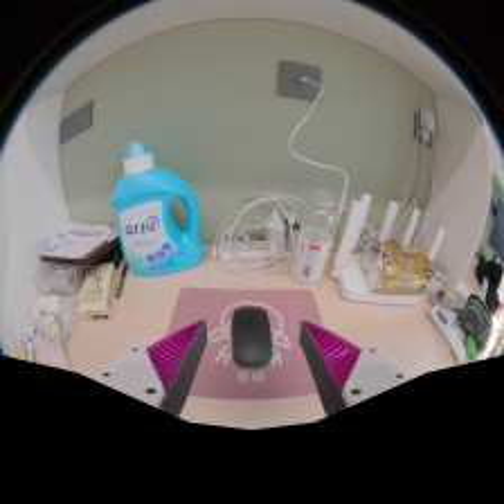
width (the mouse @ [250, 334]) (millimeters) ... 55
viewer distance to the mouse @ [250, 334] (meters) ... 0.27
